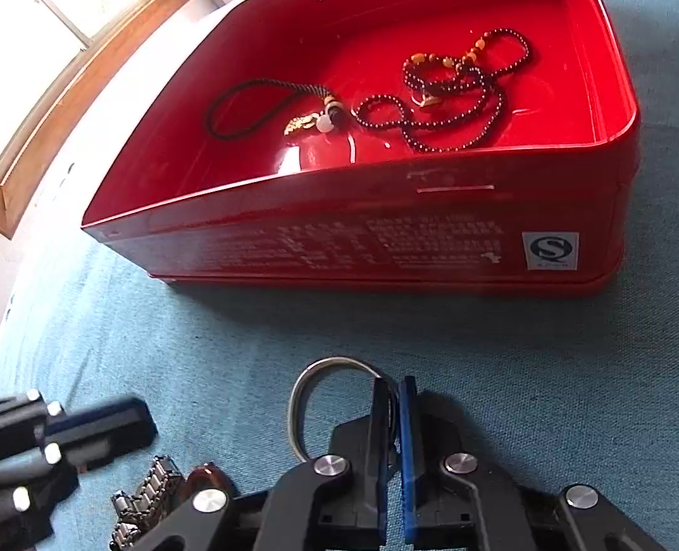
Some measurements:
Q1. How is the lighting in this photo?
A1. Bright at the upper left, with some glare

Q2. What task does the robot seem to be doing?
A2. Picking up jewelry, likely to put in a box

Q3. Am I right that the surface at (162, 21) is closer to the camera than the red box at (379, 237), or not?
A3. No.

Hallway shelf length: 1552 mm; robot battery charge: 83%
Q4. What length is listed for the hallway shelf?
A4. 1552 mm

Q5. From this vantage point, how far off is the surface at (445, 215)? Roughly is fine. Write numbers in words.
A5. Nine centimetres.

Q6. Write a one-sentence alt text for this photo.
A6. A black gripper holds a silver-coloured ring-shaped band in front of a red container with beaded jewelry inside, on a blue cloth surface.

